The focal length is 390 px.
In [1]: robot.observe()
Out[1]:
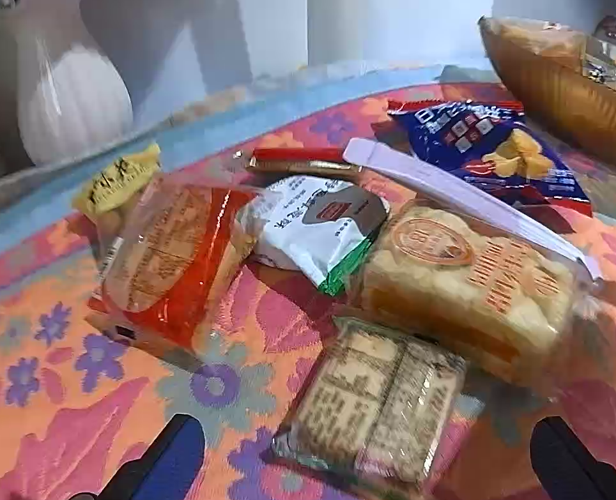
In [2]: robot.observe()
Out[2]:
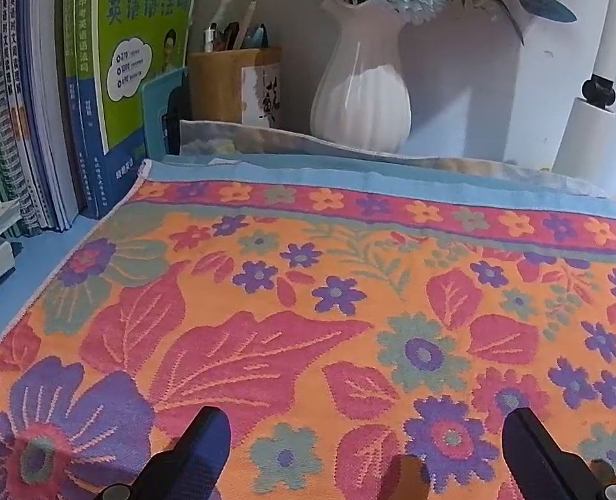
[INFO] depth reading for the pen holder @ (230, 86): 13.5 inches
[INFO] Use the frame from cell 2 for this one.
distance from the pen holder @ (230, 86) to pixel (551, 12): 12.6 inches
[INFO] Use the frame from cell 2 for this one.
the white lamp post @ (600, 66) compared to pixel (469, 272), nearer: Pixel (469, 272)
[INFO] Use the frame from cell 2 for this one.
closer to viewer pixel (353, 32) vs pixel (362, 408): Pixel (362, 408)
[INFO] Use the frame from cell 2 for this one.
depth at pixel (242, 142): 14.4 inches
